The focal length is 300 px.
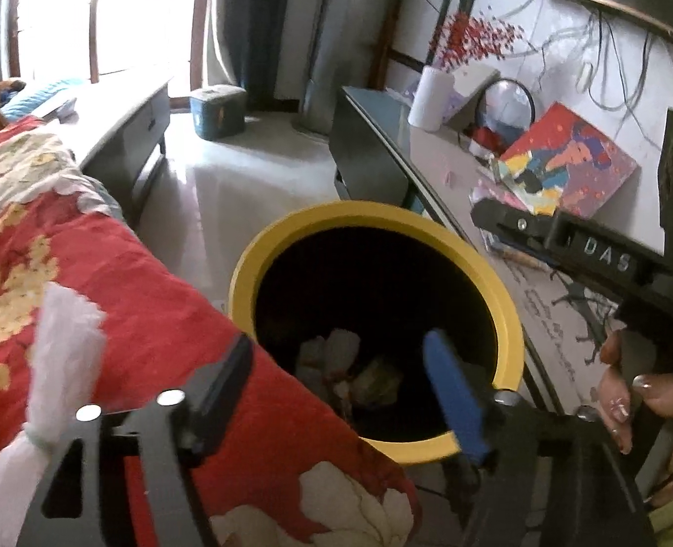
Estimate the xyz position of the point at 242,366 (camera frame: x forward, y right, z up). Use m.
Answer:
(0.102, -0.033, -0.033)

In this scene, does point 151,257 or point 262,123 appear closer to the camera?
point 151,257

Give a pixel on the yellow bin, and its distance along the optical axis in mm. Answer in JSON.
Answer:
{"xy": [508, 304], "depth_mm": 273}

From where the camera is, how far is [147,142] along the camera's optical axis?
0.901m

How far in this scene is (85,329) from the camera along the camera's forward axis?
0.082m

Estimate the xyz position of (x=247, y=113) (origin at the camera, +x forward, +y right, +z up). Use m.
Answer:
(1.649, -0.555, 0.992)

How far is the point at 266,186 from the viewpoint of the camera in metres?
1.206

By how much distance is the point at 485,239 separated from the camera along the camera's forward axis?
0.473 m

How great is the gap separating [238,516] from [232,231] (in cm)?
100.8

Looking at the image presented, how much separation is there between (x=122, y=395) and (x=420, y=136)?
0.855 metres

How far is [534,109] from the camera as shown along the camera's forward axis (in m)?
0.625

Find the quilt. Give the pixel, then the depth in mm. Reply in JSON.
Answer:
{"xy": [148, 295], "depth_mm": 141}

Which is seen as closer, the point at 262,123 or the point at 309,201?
the point at 309,201

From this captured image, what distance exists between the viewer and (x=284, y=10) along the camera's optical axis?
4.019ft

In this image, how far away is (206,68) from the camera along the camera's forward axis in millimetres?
1371

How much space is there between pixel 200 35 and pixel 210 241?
4.975 ft

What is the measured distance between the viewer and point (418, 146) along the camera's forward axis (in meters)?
0.705

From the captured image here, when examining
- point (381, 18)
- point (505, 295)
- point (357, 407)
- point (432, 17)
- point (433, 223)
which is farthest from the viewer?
point (381, 18)

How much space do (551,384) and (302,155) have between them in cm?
140.4
